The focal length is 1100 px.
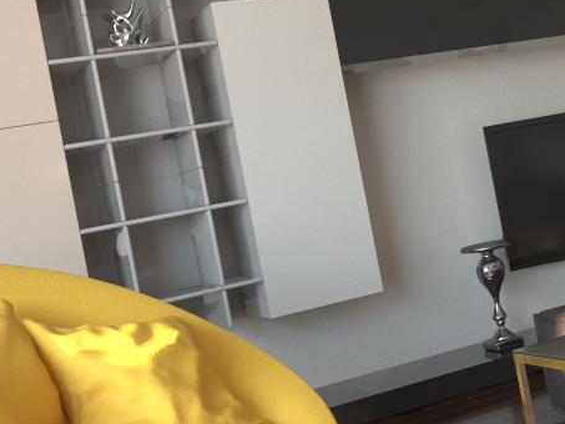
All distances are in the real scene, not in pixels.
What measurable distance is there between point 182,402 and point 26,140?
1827 millimetres

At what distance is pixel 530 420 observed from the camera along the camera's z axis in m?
2.27

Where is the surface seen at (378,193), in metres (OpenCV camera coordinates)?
(0.44, -0.08, 5.04)

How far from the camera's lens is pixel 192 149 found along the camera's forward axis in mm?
4457

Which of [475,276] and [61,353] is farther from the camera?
[475,276]

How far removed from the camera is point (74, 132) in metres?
4.65

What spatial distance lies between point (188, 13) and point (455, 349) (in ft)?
6.35

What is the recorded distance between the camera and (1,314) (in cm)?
285

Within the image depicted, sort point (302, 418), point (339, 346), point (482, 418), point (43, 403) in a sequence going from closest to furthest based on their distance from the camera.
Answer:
point (43, 403) < point (302, 418) < point (482, 418) < point (339, 346)

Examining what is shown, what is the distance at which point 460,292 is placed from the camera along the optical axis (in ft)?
16.9

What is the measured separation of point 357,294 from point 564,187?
1276 mm

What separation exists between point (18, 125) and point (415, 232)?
1822mm

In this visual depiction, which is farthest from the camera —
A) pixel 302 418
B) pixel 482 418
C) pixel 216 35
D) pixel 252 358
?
pixel 216 35

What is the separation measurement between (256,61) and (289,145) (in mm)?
362

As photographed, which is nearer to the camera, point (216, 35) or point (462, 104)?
point (216, 35)

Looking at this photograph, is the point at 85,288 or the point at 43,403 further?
the point at 85,288

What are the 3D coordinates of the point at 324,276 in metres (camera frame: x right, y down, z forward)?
(0.18, 0.26, 4.55)

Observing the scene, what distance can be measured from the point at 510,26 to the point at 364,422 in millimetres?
1852

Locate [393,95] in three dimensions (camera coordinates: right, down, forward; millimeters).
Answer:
(510, -540, 5079)

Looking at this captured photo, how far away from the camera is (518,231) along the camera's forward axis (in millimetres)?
5088

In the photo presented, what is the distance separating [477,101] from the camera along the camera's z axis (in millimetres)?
5201

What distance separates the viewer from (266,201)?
14.7ft

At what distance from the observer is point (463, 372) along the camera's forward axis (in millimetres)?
4597
